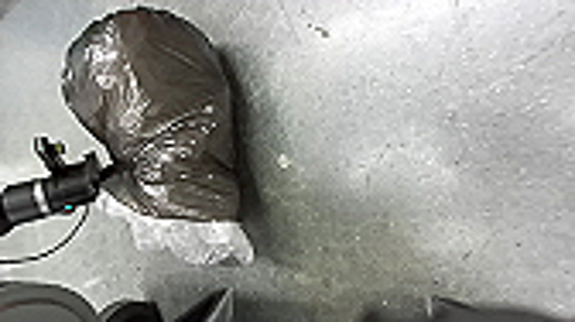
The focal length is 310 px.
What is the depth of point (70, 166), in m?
0.496
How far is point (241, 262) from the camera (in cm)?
45.4
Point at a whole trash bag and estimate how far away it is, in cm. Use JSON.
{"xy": [145, 87], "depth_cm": 35.8}
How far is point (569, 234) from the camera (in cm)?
26.9
